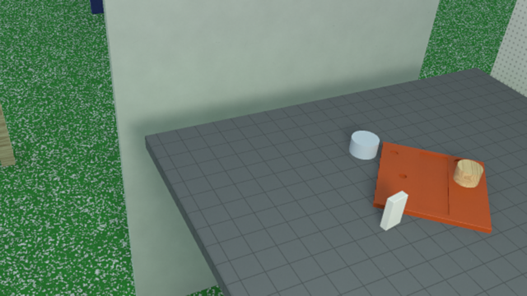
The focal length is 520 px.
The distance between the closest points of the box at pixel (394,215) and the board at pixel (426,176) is 1.7 centimetres.
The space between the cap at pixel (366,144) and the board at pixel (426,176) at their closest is 0.8 centimetres.
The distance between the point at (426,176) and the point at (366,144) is 11.9 centimetres.
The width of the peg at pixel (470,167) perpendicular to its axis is 4.3 centimetres.
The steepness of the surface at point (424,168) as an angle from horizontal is 0°.
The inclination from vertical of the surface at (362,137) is 90°.
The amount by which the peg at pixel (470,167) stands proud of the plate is 2.8 centimetres.
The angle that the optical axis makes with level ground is 36°.
